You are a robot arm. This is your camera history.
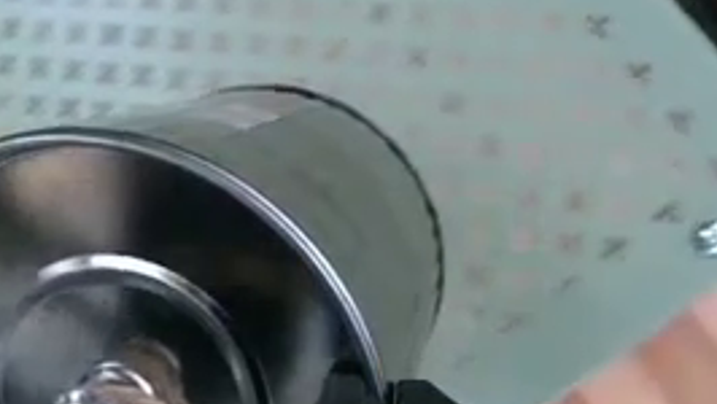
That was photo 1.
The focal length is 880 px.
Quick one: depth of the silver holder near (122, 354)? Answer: 0.116 m
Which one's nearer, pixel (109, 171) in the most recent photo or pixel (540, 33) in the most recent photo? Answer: pixel (109, 171) in the most recent photo
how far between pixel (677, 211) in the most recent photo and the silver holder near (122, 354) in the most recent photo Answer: 0.159 m
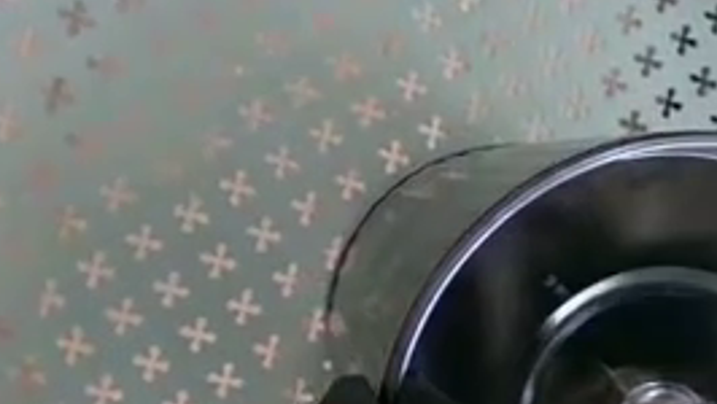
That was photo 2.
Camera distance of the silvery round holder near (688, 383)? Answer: 0.116 m
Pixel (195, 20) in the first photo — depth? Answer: 0.254 m
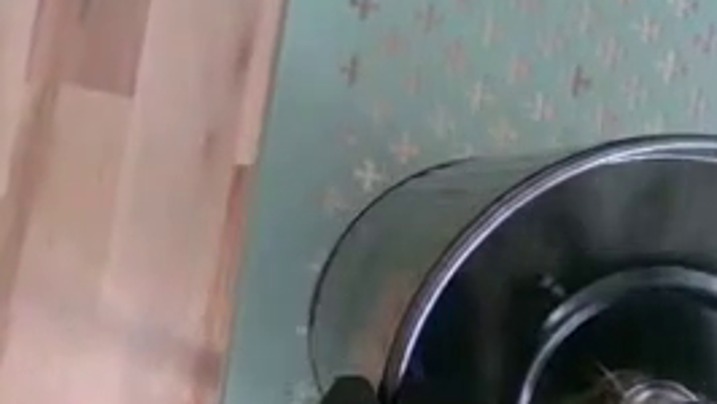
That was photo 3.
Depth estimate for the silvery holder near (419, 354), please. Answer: 0.112 m
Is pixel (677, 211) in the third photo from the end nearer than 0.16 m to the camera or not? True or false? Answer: false
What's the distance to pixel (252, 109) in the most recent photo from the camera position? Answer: 0.367 m
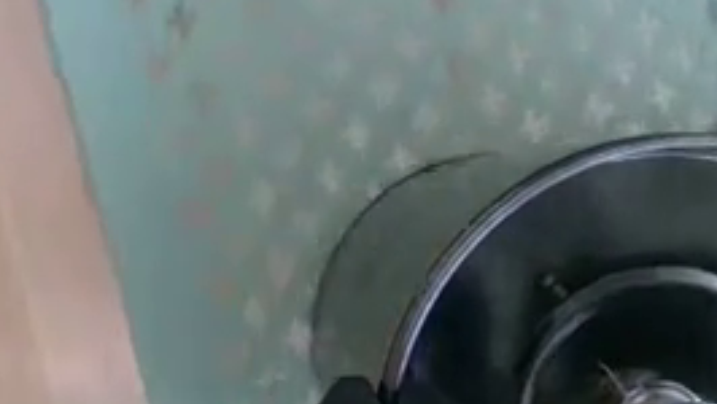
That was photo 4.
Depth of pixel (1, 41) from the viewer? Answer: 0.324 m
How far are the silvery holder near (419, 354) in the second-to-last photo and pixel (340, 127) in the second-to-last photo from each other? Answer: 0.112 m
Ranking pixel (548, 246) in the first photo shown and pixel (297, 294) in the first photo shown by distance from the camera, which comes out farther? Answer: pixel (548, 246) in the first photo shown
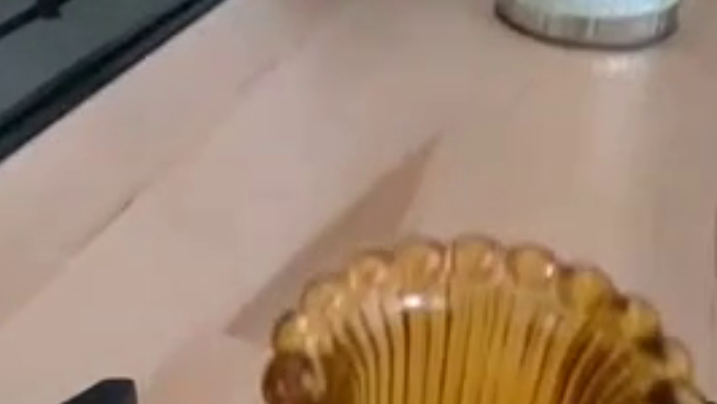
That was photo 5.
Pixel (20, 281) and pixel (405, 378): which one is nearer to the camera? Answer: pixel (405, 378)
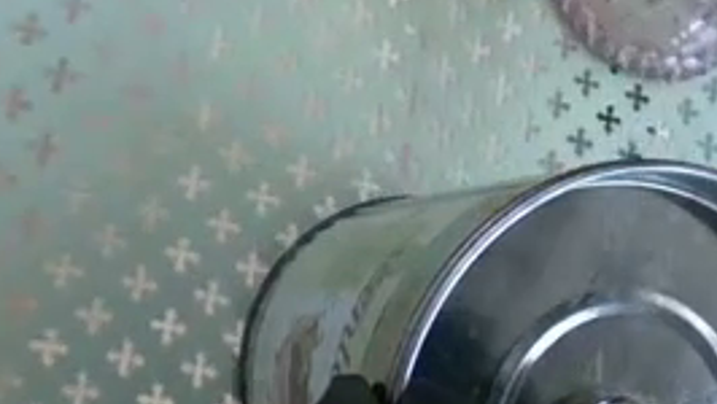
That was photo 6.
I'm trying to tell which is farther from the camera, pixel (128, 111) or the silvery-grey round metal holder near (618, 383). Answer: pixel (128, 111)
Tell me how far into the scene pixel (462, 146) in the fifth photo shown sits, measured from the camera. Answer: 0.296 m
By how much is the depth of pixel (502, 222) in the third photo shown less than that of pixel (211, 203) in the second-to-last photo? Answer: 0.147 m
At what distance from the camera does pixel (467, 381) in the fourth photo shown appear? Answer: 0.109 m
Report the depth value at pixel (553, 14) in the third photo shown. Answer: 0.225 m
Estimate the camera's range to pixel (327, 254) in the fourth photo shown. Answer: 0.195 m
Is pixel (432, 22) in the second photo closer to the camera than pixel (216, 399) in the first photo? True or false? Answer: false
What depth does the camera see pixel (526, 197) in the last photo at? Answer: 0.113 m
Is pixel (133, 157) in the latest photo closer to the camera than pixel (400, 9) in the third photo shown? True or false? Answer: true
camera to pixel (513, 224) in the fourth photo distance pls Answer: 0.109 m
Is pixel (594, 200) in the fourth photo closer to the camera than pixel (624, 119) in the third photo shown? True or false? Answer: true
